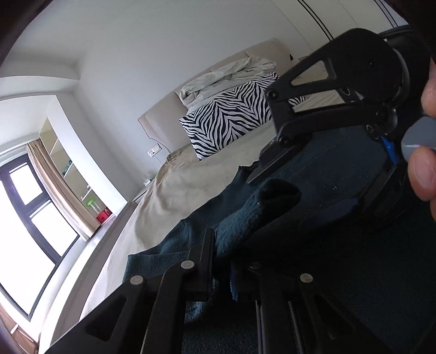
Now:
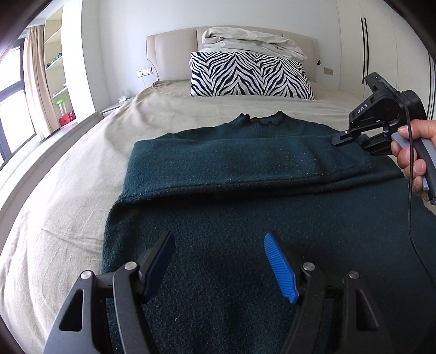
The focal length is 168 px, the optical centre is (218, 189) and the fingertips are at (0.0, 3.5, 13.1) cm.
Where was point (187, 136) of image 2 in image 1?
[197, 217]
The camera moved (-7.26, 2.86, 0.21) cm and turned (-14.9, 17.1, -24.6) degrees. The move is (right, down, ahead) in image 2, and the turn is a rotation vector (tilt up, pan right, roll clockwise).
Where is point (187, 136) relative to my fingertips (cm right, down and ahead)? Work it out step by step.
In image 1: (197, 217)
Lens distortion: small
Corrected for the turn = (197, 217) rotated by (14.9, -17.1, 24.6) degrees = (143, 151)
Shift in x = 143 - 187 = -44 px
Pixels from centre = 143 - 218 = -75 px
Depth = (focal length * move right - pixels from centre * move ahead) / shift = (168 * (-7.26) - (-75) * 0.21) / (-44) = (-1219.68 - (-15.75)) / (-44) = -1203.93 / (-44) = 27.4 cm
Right of the camera: about -5.3 cm
Down from the camera: about -8.9 cm
Offset = (right, down, depth) - fingertips = (-5.3, -8.9, 27.4) - (0.0, 3.5, 13.1) = (-5.3, -12.4, 14.3) cm
Between the fingers? no
